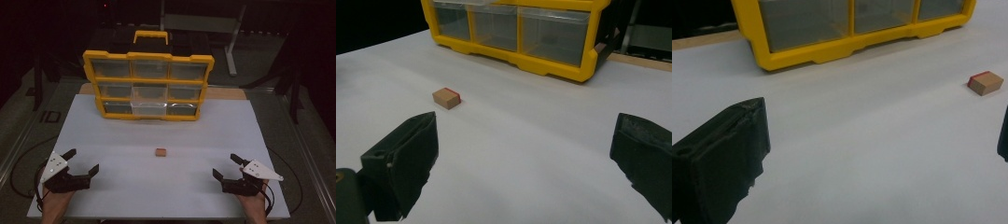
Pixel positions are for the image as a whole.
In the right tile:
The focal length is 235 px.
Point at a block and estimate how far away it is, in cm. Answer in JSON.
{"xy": [986, 83], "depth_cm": 28.5}
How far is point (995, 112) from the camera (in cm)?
26.5
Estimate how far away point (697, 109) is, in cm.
25.5
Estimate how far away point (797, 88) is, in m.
0.290
